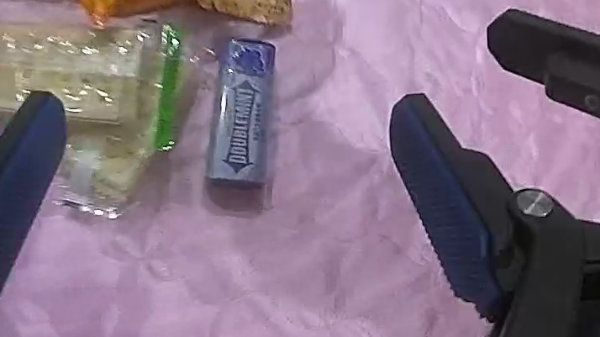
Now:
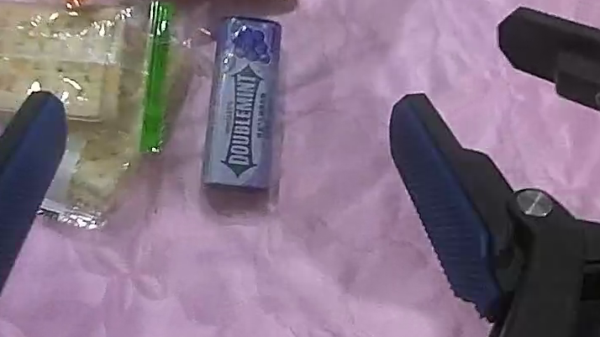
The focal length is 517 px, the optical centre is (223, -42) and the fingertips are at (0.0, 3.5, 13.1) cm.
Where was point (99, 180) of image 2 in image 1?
[117, 176]
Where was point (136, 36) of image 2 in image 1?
[151, 54]
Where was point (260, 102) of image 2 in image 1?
[256, 111]
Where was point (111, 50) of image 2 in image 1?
[130, 65]
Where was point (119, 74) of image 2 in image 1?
[137, 85]
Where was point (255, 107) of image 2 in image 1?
[252, 115]
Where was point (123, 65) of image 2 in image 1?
[140, 78]
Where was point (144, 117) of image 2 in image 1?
[159, 121]
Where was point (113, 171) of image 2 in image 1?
[129, 167]
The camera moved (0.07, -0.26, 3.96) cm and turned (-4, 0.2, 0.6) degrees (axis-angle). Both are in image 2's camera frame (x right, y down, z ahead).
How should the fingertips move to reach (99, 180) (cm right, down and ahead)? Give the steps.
Match in image 1: (117, 176)
Lens distortion: large, but it has little effect on this depth
Corrected for the turn = (117, 176) rotated by (4, -0.2, -0.6) degrees = (120, 136)
Shift in y = 136 - 180 = -44 px
Pixels from centre = 136 - (-42) = 178 px
Depth = (focal length · move down - pixels from centre · move ahead) / shift = (517 · (-0.26) - 178 · 3.96) / (-44) = (-134.42 - 704.88) / (-44) = -839.3 / (-44) = 19.1 cm
Right of the camera ≈ -5.0 cm
Down from the camera ≈ 9.0 cm
Offset = (right, down, depth) - fingertips = (-5.0, 9.0, 19.1) - (0.0, 3.5, 13.1) = (-5.0, 5.5, 6.0) cm
Between the fingers? no
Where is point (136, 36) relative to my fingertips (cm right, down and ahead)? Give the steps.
Match in image 1: (151, 54)
Lens distortion: small
Corrected for the turn = (151, 54) rotated by (4, -0.2, -0.6) degrees = (151, 18)
Shift in y = 18 - 36 = -18 px
Pixels from centre = 18 - (-42) = 60 px
Depth = (focal length · move down - pixels from centre · move ahead) / shift = (517 · (-0.26) - 60 · 3.96) / (-18) = (-134.42 - 237.6) / (-18) = -372.02 / (-18) = 20.7 cm
Right of the camera = (x - centre x) · depth / focal length = (136 - 223) · 20.7 / 517 = -3.5 cm
Down from the camera = (y - centre y) · depth / focal length = (36 - (-42)) · 20.7 / 517 = 3.1 cm
Offset = (right, down, depth) - fingertips = (-3.5, 3.1, 20.7) - (0.0, 3.5, 13.1) = (-3.5, -0.4, 7.6) cm
Between the fingers? no
